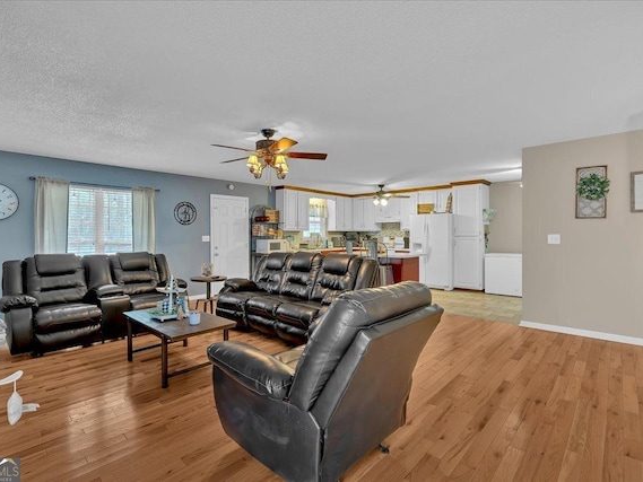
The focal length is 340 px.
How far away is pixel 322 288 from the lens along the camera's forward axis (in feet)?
13.6

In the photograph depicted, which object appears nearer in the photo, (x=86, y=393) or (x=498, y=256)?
(x=86, y=393)

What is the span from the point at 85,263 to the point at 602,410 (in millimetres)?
5535

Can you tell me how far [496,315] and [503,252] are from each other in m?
2.75

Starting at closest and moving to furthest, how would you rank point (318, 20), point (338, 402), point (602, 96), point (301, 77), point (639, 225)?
point (338, 402) < point (318, 20) < point (301, 77) < point (602, 96) < point (639, 225)

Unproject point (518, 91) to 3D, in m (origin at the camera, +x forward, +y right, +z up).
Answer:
(2.94, 1.65, 1.26)

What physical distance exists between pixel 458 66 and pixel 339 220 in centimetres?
698

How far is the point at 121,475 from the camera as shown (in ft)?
5.73

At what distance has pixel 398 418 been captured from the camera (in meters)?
2.02

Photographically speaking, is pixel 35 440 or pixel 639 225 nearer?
pixel 35 440

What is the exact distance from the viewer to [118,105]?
3064mm

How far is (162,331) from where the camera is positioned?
2.80 metres

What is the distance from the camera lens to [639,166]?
398 centimetres

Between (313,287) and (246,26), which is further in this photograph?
(313,287)

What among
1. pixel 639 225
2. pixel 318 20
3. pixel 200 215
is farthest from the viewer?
pixel 200 215

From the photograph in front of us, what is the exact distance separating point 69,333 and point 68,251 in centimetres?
212

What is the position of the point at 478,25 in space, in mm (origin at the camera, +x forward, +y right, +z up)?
(2005, 903, 1245)

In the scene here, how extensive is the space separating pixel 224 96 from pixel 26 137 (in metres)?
2.82

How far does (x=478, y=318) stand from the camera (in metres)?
5.15

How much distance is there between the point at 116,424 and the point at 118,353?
1.54 meters

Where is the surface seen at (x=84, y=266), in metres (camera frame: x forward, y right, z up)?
(4.37, -3.12, -0.34)

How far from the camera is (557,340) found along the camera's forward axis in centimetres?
414

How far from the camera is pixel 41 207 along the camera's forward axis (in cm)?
478
